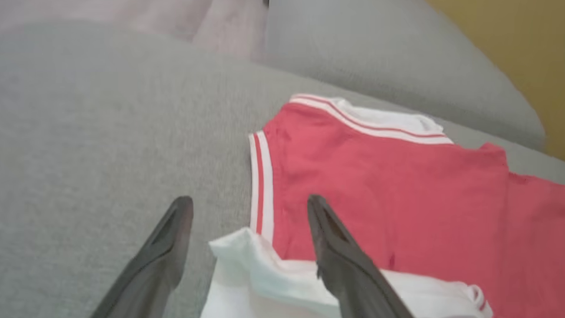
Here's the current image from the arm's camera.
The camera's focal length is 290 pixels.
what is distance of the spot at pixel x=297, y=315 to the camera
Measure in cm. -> 13.2 centimetres
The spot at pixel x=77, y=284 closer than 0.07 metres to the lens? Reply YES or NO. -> NO
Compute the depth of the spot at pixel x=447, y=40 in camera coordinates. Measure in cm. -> 72.5 centimetres
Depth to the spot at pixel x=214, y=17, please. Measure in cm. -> 130.7 centimetres
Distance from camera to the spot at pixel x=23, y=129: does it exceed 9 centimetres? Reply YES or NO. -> YES
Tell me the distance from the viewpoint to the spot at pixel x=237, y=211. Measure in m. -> 0.174 metres
